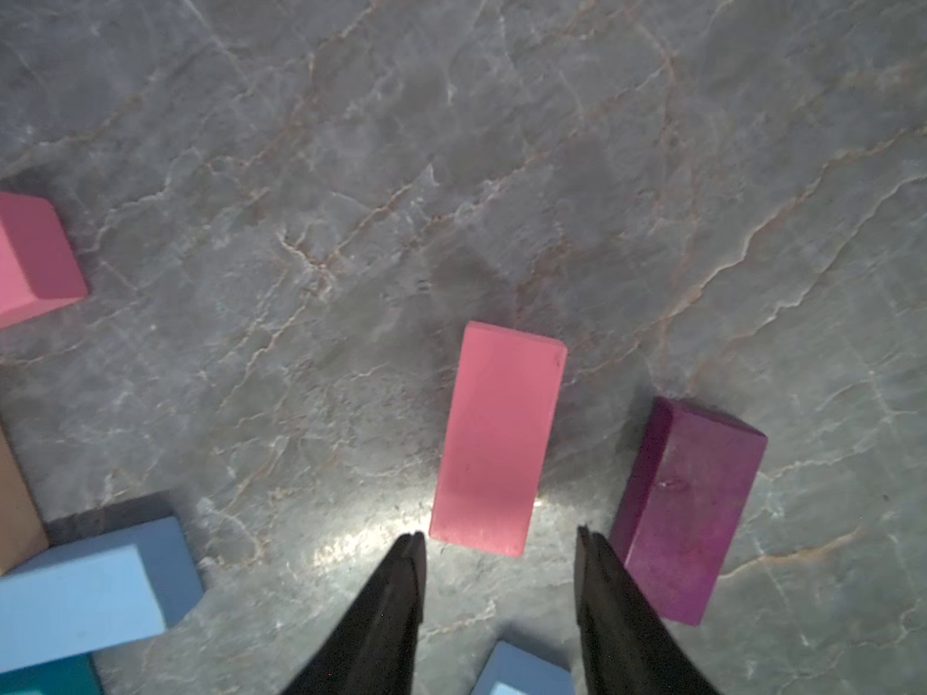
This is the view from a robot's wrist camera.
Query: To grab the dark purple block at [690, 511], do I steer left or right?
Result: right
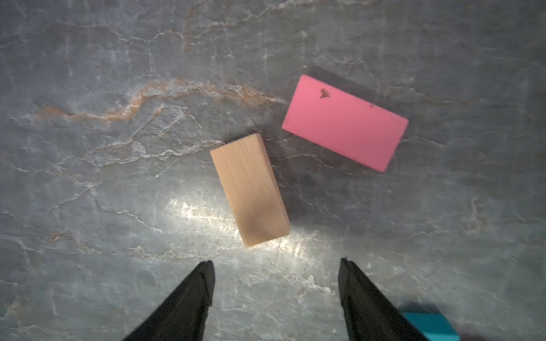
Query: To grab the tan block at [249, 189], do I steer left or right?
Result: left
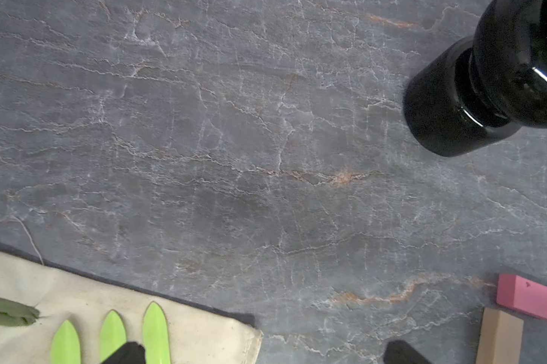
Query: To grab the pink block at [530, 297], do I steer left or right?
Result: right
